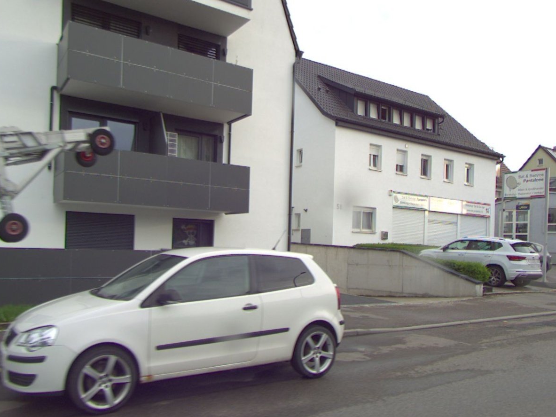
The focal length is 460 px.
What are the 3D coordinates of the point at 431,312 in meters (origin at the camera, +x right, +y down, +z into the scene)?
(3.34, 2.19, 10.28)

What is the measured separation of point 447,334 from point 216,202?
7.21 meters

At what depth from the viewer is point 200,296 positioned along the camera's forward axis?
4.67m

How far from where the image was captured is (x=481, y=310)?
1086cm

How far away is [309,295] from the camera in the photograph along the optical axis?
17.8 feet

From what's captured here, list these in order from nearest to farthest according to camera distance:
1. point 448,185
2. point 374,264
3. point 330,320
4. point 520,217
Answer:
point 330,320, point 374,264, point 448,185, point 520,217

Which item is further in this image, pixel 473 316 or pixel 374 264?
pixel 374 264

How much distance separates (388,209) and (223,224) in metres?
13.8

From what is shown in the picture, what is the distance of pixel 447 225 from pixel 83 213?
2333cm

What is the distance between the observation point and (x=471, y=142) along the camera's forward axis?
104 feet

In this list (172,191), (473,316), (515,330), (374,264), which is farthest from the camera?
(374,264)

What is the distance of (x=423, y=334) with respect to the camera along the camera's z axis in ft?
26.0

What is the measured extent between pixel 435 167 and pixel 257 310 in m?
25.9

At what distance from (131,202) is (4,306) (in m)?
5.05

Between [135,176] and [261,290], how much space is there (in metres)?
7.67

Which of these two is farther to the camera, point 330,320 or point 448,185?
point 448,185

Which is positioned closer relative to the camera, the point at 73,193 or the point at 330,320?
the point at 330,320

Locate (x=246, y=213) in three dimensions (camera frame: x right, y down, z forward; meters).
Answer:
(-1.06, 0.17, 15.53)

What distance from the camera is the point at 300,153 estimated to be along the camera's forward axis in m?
26.0

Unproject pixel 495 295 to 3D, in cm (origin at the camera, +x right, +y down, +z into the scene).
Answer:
(616, 238, 1350)

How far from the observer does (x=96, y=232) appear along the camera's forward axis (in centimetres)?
1274

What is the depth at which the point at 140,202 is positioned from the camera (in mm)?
11903

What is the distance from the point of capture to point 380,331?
823cm
